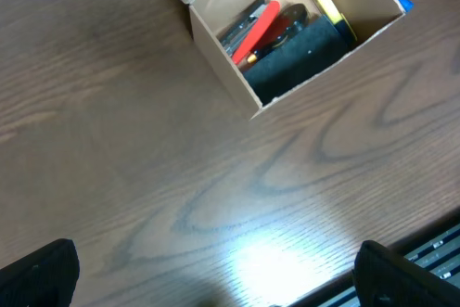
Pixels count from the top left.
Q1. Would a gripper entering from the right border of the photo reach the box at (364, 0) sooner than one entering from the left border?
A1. yes

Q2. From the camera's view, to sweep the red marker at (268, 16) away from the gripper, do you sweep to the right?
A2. yes

